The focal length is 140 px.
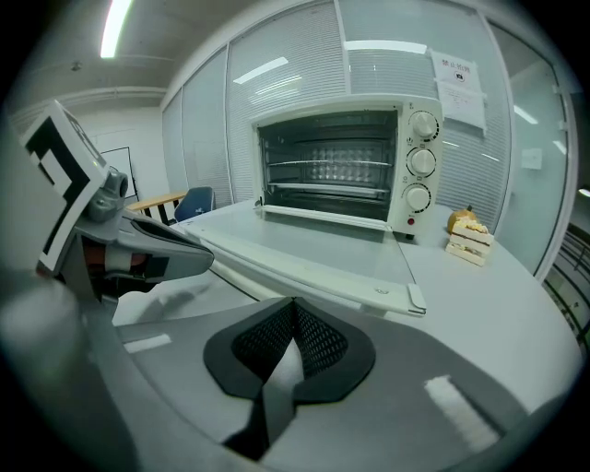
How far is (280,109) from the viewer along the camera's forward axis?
0.239 meters

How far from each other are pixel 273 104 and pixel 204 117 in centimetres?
95.5

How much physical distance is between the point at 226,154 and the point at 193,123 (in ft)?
2.769

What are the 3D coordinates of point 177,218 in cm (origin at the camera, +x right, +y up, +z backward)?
(-87.5, 9.1, -84.4)

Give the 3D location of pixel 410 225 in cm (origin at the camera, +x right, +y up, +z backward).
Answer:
(20.8, 1.0, -20.8)

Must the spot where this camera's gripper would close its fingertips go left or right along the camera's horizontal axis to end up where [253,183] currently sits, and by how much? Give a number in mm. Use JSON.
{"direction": "left", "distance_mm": 109}

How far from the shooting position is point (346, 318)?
0.075 meters

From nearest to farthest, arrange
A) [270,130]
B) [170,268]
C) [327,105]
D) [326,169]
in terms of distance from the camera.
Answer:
1. [170,268]
2. [327,105]
3. [270,130]
4. [326,169]

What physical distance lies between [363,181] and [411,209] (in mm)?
265

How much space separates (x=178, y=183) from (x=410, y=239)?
9.264 feet

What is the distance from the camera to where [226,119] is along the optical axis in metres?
0.985

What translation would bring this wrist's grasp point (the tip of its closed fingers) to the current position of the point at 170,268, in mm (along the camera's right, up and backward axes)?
(-96, 22, 18)

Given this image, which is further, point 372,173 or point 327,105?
point 372,173

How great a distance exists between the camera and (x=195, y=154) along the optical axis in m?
1.350

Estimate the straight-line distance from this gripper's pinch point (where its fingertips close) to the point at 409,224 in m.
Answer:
0.243

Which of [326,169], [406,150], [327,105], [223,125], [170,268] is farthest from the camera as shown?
[223,125]

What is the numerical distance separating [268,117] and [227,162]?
1.134 metres

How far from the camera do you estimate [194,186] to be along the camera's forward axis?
5.260ft

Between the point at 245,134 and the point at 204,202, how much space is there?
0.651 metres

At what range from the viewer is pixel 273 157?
36.8 centimetres

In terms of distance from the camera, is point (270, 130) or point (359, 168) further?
point (359, 168)

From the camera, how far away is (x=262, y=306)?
9.1 centimetres

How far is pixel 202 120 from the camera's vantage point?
1.112 meters

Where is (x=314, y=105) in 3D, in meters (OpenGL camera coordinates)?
(0.037, 0.238, -0.207)

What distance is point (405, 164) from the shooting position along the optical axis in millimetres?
181

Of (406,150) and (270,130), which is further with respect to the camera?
(270,130)
